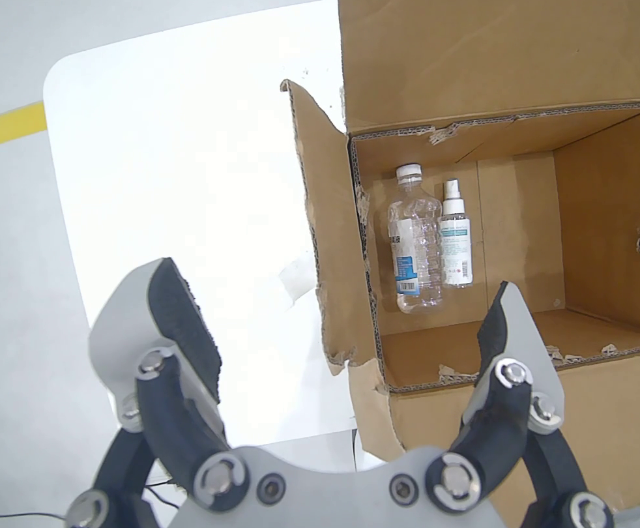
lens-to-surface at (55, 461) distance: 111.1 cm
depth to the surface at (239, 479): 6.2 cm
depth of the surface at (125, 266): 44.5 cm
